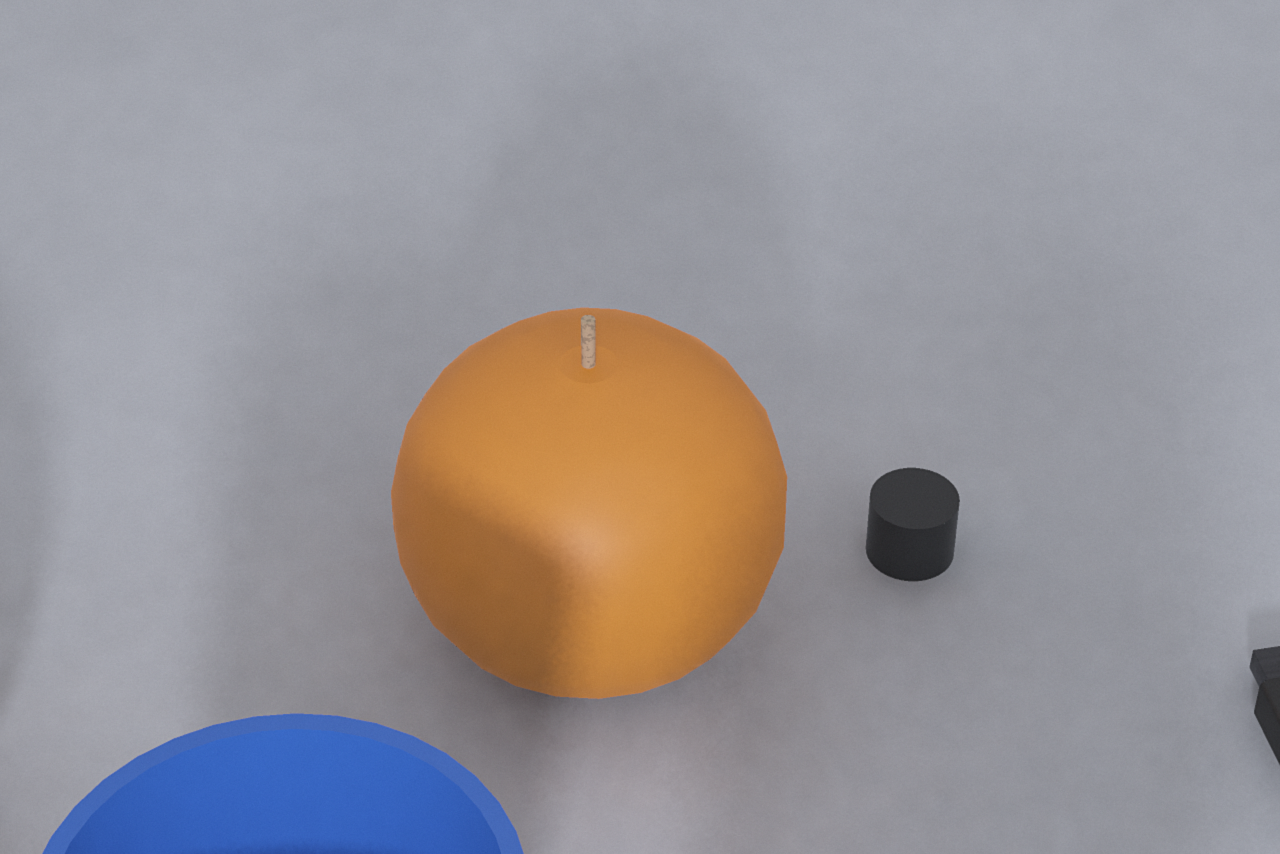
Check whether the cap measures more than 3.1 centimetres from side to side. no
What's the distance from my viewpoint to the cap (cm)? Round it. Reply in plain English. Maybe 54 centimetres.
